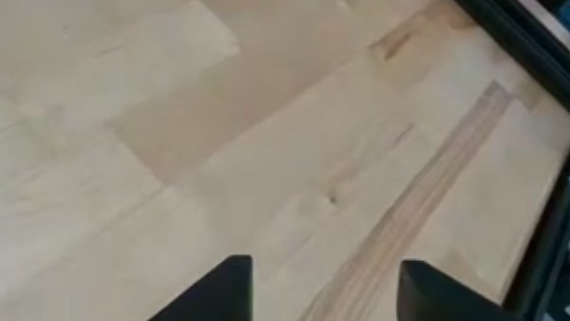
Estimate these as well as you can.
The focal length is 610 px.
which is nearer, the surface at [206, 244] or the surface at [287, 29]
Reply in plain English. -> Of the surface at [206, 244] and the surface at [287, 29], the one in front from the camera's view is the surface at [206, 244].
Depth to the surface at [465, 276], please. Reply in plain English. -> From the lens, the surface at [465, 276] is about 401 mm away.
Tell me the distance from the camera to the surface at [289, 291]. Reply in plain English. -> Measured from the camera, the surface at [289, 291] is 319 mm away.
